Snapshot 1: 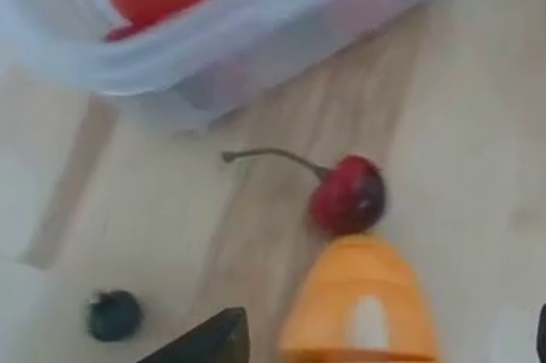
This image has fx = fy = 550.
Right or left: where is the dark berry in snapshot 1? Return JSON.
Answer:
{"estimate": "left"}
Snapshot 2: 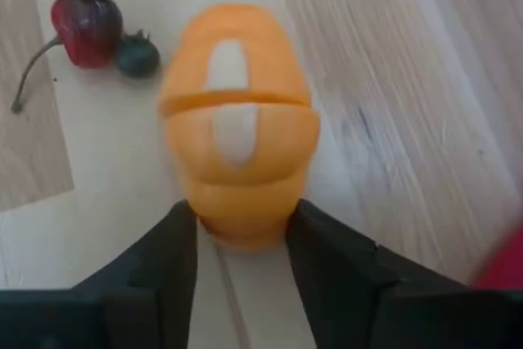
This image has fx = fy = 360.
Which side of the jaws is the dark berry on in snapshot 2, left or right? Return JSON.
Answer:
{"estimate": "left"}
